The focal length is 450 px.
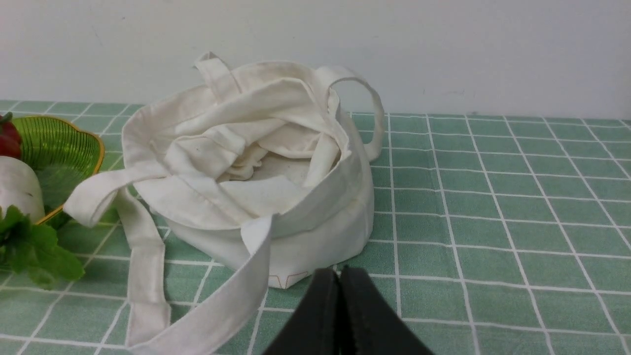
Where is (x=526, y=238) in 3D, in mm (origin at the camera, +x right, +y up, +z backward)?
(187, -49, -417)

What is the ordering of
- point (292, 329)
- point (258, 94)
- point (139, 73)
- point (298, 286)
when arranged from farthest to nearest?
point (139, 73) → point (258, 94) → point (298, 286) → point (292, 329)

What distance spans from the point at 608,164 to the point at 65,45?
0.697 metres

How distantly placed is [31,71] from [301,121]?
1.425ft

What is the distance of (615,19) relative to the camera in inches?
20.84

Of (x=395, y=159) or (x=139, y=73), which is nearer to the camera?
(x=395, y=159)

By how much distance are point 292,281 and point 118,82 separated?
1.460 ft

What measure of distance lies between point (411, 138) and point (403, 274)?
24.0cm

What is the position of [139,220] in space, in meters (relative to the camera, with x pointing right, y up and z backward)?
(-0.167, -0.031, -0.404)

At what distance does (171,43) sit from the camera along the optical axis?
585 millimetres

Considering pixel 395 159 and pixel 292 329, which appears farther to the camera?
pixel 395 159

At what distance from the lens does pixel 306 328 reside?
0.277ft

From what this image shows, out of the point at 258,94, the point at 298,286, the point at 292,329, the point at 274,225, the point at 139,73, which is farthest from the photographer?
the point at 139,73

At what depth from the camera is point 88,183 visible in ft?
1.085

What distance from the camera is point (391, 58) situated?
57.7cm

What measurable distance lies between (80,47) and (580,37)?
63.8cm

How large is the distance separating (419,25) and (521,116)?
19.9 cm

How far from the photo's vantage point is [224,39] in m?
0.575

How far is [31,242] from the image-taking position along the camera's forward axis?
32.8 centimetres

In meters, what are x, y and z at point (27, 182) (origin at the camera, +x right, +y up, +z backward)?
(-0.250, 0.003, -0.378)

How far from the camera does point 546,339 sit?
327mm

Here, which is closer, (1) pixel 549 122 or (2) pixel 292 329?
(2) pixel 292 329

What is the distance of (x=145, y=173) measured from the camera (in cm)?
34.2
